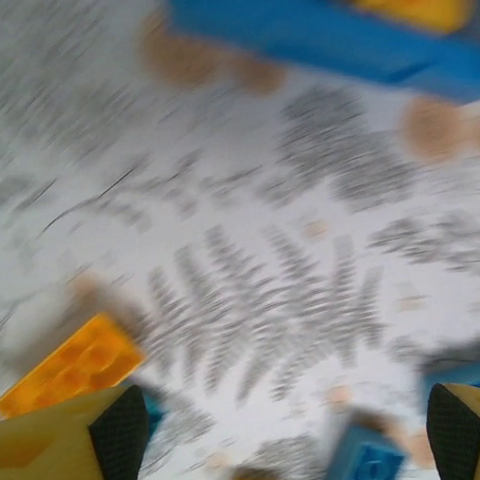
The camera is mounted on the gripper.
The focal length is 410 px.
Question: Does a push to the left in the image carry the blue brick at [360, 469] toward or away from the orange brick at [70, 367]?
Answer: toward

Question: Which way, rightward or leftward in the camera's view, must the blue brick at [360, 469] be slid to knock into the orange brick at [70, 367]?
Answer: leftward

